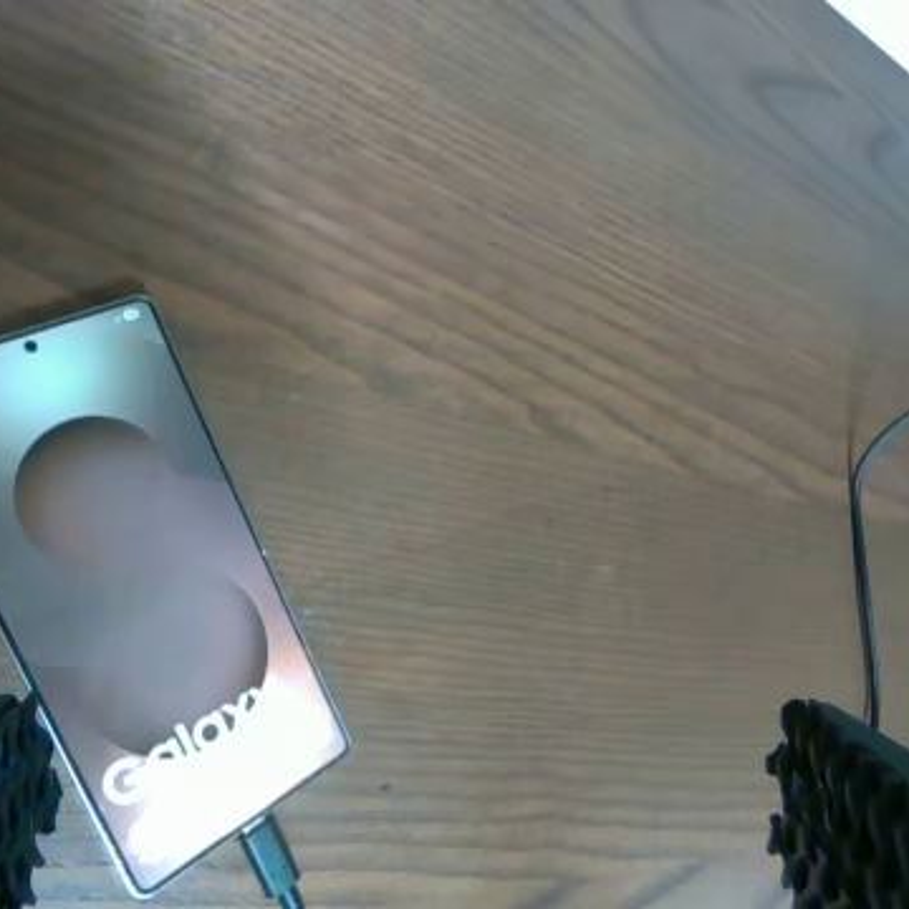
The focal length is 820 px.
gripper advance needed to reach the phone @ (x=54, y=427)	0.144 meters
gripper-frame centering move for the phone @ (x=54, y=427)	left 0.109 meters and down 0.024 meters
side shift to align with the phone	left 0.109 meters
